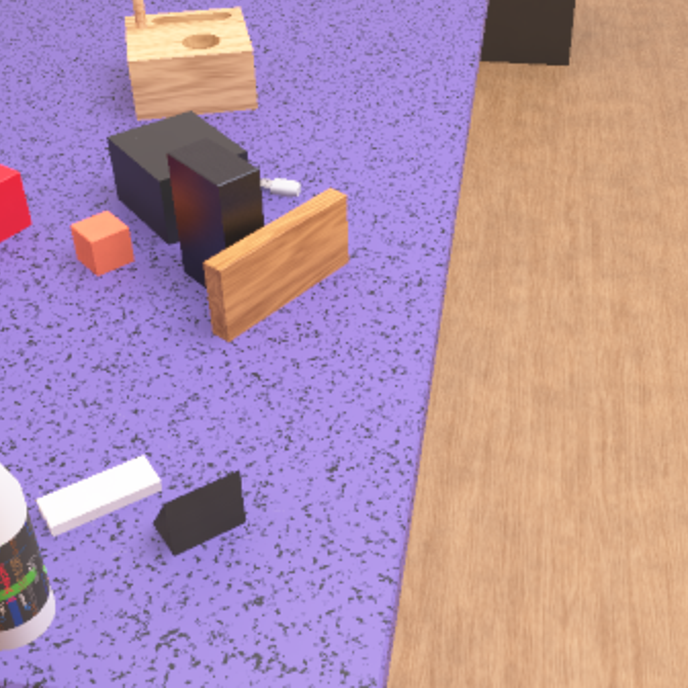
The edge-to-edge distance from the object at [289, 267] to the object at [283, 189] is 9cm.
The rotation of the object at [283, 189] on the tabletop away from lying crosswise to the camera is 18 degrees.
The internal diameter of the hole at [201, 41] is 4cm.
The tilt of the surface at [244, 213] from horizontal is 90 degrees.
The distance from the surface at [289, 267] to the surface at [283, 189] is 14cm.
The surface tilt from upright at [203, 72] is 0 degrees.
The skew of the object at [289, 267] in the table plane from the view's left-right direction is 49 degrees.
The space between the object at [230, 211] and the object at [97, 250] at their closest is 4cm.
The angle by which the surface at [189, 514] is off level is 90 degrees.
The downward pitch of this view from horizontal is 39 degrees.
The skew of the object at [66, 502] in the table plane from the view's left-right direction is 31 degrees.
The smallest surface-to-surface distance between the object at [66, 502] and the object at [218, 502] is 2cm.
